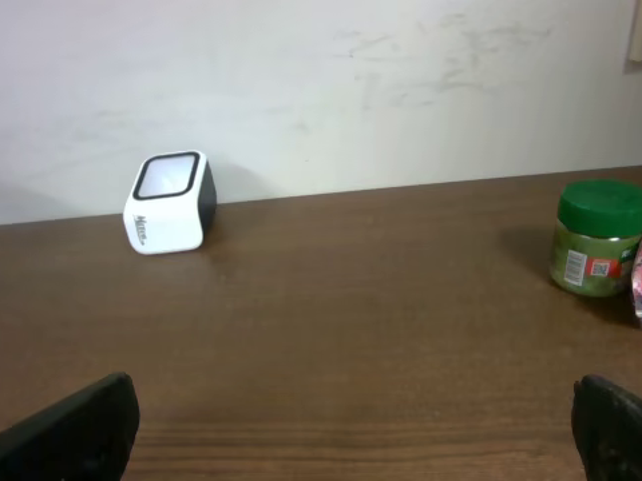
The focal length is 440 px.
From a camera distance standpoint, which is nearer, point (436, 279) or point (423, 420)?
point (423, 420)

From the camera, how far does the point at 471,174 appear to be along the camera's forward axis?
59.9 centimetres

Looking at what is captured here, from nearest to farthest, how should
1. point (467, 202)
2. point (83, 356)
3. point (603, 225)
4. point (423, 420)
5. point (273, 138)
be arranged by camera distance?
point (423, 420)
point (603, 225)
point (83, 356)
point (467, 202)
point (273, 138)

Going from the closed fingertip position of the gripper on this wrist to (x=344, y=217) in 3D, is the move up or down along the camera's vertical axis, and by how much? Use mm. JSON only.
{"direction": "up", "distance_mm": 65}

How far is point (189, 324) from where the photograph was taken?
0.414 m

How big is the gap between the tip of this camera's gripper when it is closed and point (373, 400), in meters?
0.225

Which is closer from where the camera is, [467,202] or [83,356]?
[83,356]

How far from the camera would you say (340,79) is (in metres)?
0.553

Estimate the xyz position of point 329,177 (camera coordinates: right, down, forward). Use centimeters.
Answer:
(1.4, -9.1, 62.2)

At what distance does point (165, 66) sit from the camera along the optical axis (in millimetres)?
565

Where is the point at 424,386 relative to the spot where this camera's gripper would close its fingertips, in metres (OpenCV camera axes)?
(0.068, 0.070, 0.211)

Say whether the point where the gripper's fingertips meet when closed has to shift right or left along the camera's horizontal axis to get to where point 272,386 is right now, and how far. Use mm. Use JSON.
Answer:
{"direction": "left", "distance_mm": 42}

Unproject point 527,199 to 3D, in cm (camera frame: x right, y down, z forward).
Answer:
(26.2, -5.2, 53.2)

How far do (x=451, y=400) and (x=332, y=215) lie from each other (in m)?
0.318

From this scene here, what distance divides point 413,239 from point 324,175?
19.1 centimetres

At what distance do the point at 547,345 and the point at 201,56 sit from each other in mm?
507

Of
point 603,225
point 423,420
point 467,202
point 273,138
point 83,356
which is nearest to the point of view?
point 423,420

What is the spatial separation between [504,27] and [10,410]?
0.619 metres

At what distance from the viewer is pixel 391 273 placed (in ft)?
1.433

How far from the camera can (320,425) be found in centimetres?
29.3

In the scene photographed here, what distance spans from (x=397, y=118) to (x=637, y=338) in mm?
377

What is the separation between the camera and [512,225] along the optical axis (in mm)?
482

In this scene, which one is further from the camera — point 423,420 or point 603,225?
point 603,225

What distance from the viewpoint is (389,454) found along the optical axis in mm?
266

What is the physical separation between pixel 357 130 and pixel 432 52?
134 mm

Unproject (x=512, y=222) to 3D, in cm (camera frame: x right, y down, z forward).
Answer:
(22.3, -2.1, 48.8)

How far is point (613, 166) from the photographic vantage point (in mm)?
572
